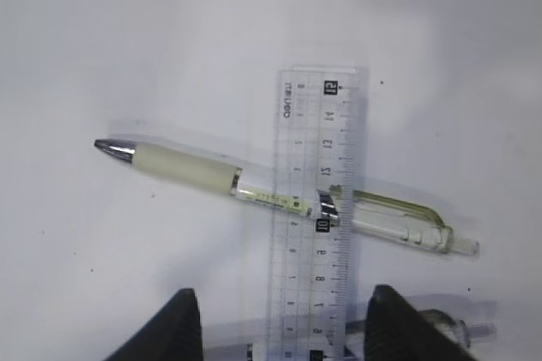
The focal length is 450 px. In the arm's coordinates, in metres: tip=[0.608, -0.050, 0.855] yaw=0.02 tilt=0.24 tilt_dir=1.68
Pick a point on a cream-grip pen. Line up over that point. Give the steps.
Cream-grip pen: at (380, 217)
Going straight down, the gripper lands at: (280, 246)
Gap right in the image: about 0.037 m
Gap up in the image: about 0.011 m
Image right, in the arm's axes = (cos(yaw), sin(yaw)) = (cos(0.02), sin(0.02)) = (1.000, 0.020)
Image up, in the arm's axes = (-sin(yaw), cos(yaw)) = (-0.020, 1.000)
Move = gap right * image right + gap up * image up = 0.037 * (1.000, 0.020) + 0.011 * (-0.020, 1.000) = (0.037, 0.012) m
Target = tip + move = (0.608, -0.050) + (0.037, 0.012) = (0.645, -0.038) m
Distance to move = sqrt(0.037^2 + 0.012^2) = 0.039 m
Lined up to begin with (within 0.02 m)? 0.039 >= 0.02, so no
